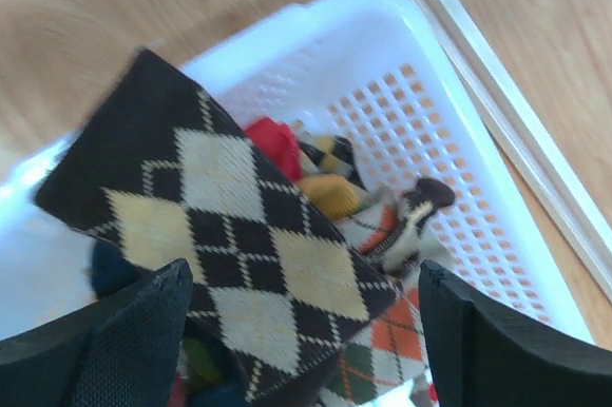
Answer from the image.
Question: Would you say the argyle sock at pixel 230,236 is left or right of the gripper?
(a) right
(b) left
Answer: b

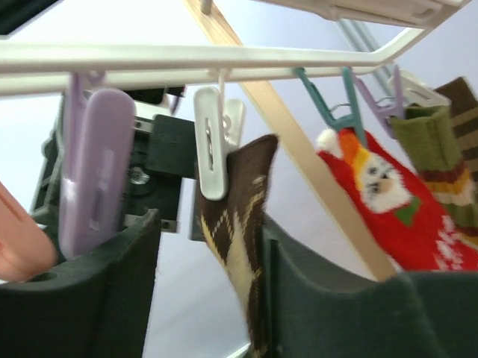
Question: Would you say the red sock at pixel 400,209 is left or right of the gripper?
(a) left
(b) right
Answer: b

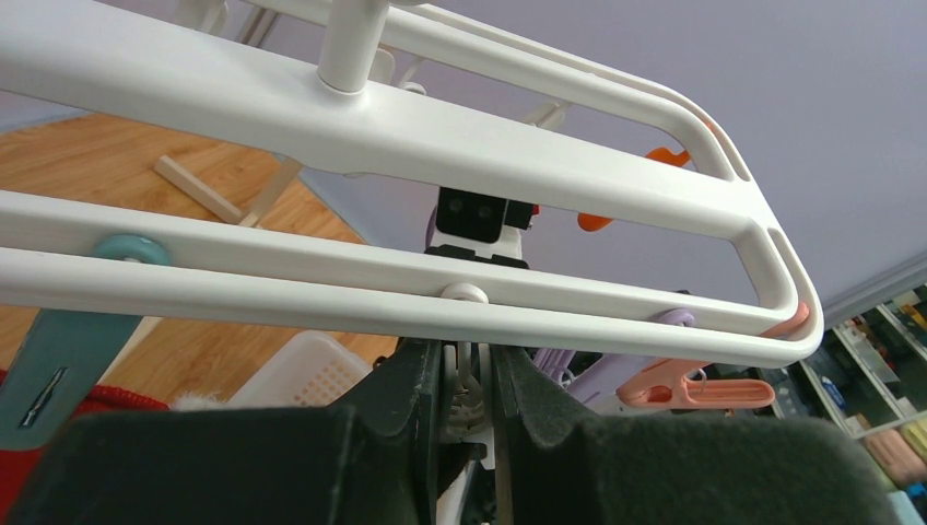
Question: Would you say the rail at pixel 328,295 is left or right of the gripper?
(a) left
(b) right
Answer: a

